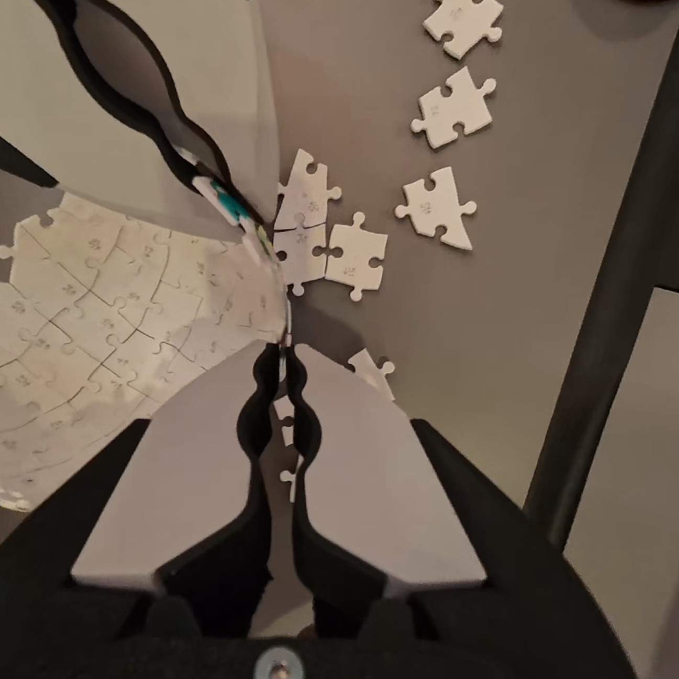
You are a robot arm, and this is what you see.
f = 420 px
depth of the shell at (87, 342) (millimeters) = 186
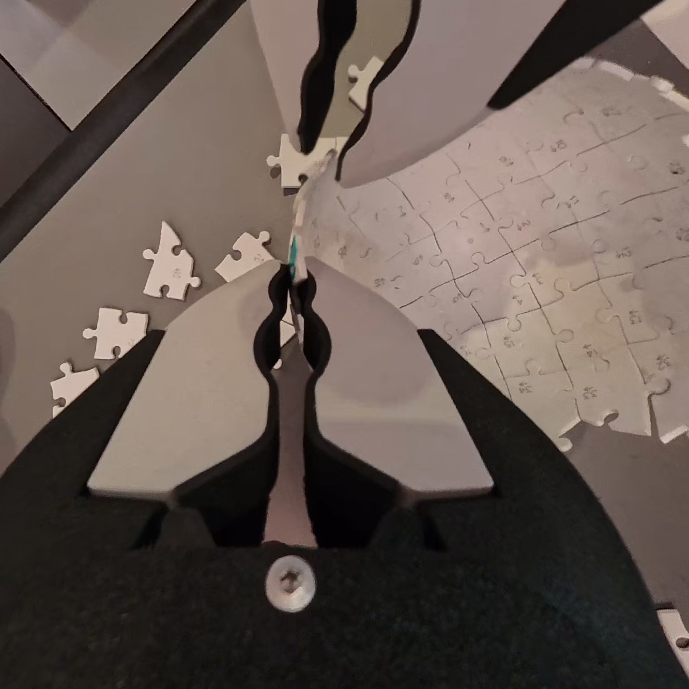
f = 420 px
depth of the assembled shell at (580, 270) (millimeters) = 179
